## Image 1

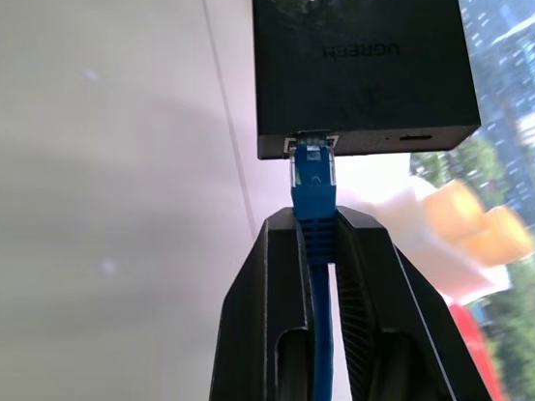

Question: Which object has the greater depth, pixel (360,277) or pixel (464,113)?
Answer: That would be pixel (464,113).

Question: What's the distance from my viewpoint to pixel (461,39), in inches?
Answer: The depth is 3.8 inches.

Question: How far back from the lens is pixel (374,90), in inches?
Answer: I'd estimate 3.8 inches.

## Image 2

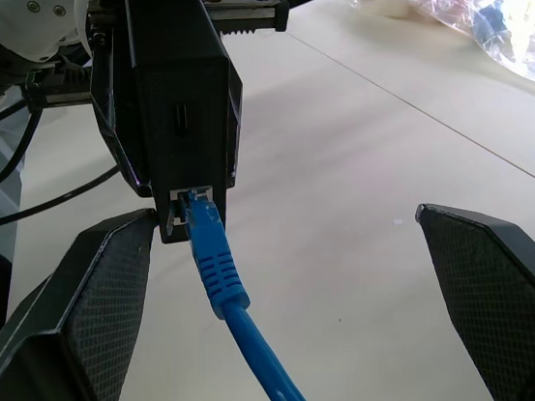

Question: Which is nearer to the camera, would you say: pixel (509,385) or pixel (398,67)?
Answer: Pixel (509,385) is in front.

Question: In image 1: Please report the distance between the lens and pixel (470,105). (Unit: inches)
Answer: Estimated at 3.7 inches.

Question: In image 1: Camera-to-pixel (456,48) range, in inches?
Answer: 3.8 inches.

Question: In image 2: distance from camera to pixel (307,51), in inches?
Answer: 18.9 inches from the camera.

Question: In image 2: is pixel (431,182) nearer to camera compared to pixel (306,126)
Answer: Yes.

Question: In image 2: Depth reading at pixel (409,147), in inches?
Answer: That's 12.3 inches.

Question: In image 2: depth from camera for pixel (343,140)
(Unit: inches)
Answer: The camera is 13.2 inches from pixel (343,140).

